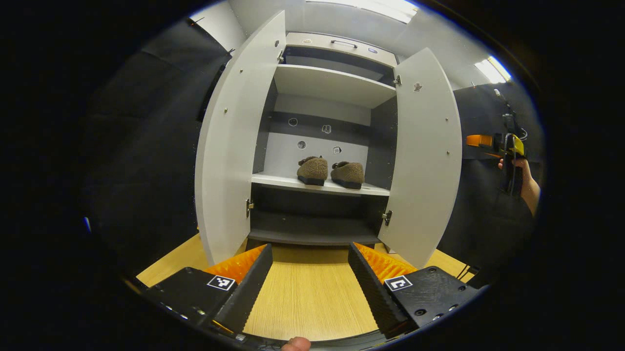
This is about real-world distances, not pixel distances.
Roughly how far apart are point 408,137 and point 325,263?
0.55 metres

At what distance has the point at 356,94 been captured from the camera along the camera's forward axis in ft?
1.83

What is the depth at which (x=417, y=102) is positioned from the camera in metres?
0.35

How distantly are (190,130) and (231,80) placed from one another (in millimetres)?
812

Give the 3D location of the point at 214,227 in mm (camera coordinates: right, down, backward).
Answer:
(-160, 94, -208)

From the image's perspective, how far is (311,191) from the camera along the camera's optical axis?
66.6 cm

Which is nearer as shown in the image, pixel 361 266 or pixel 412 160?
pixel 361 266

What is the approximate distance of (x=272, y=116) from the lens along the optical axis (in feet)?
2.12

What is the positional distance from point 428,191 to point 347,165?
245 mm

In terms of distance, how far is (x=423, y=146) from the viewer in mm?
340

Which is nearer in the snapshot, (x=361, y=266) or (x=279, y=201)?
(x=361, y=266)

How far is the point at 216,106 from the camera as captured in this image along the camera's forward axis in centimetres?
16.3

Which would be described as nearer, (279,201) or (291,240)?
(291,240)

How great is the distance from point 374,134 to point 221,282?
0.75 meters

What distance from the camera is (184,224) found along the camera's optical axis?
0.71 m

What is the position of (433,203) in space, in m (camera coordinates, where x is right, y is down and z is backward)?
(0.290, 0.070, -0.285)

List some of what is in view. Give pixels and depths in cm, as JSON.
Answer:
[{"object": "shoe cabinet", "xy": [332, 83], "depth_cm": 50.1}, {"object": "wooden floor", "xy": [307, 292], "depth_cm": 31.0}]

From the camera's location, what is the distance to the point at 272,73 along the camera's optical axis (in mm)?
394
